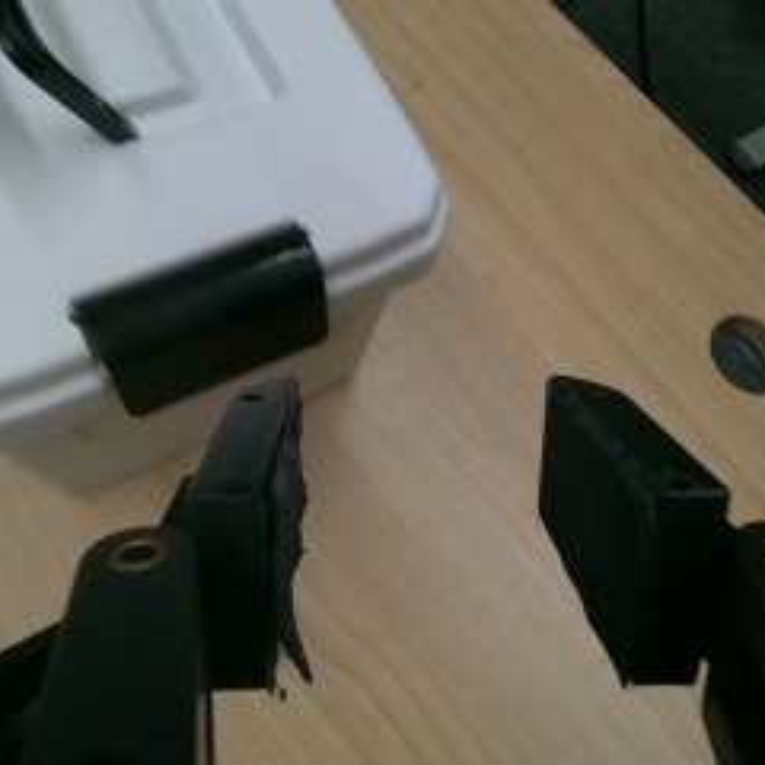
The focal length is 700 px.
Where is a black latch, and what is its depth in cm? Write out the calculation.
Pixel: (186, 326)
Edge pixels: (99, 361), (324, 281)
Size in the image = sqrt((324 - 99)^2 + (361 - 281)^2) = 239 px
Actual size: about 6.3 cm
Distance = focal length * actual size / size in the image = 700 * 6.3 / 239 = 18.5 cm
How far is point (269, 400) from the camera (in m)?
0.097
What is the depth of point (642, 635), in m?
0.074
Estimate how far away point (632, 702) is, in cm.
31.0
